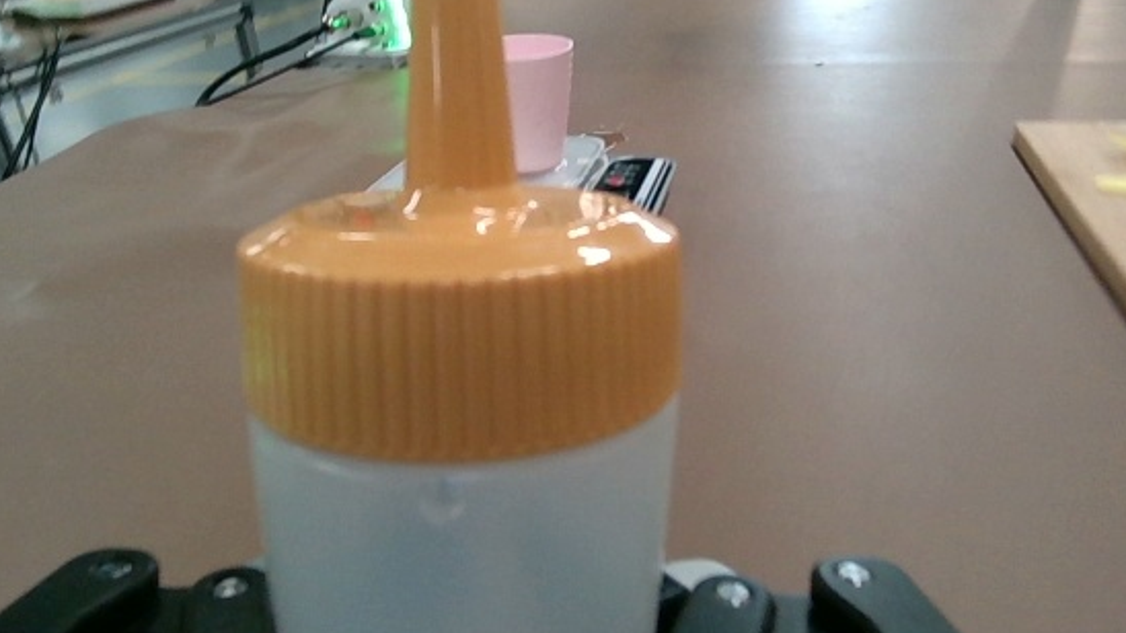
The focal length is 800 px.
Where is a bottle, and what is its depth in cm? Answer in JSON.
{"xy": [459, 348], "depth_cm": 6.7}
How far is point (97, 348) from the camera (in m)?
0.46
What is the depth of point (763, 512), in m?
0.31
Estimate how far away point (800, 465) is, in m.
0.33
